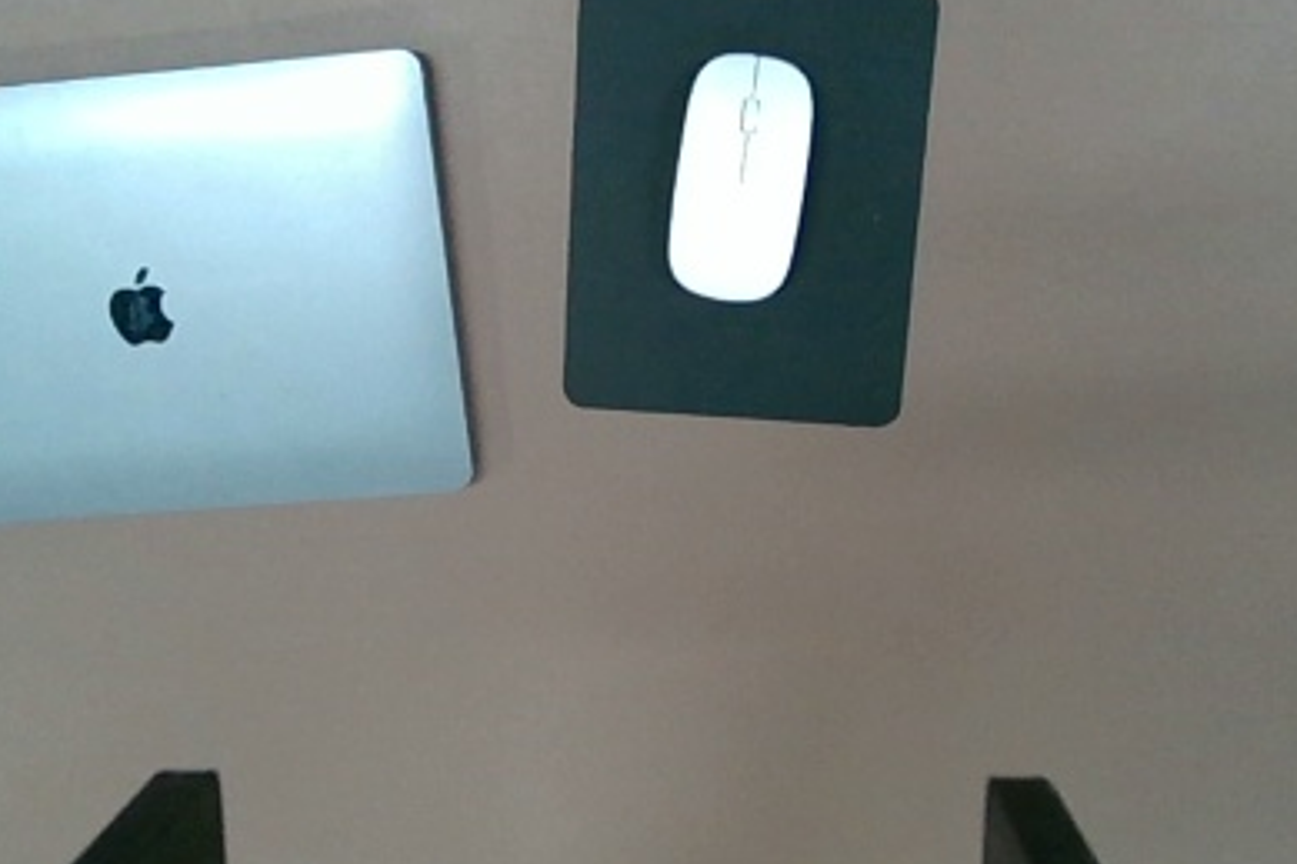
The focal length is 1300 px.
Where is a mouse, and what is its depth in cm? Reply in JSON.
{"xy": [751, 105], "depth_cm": 58.0}
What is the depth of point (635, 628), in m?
0.661
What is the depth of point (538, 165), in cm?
61.1
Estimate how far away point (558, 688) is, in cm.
66.9
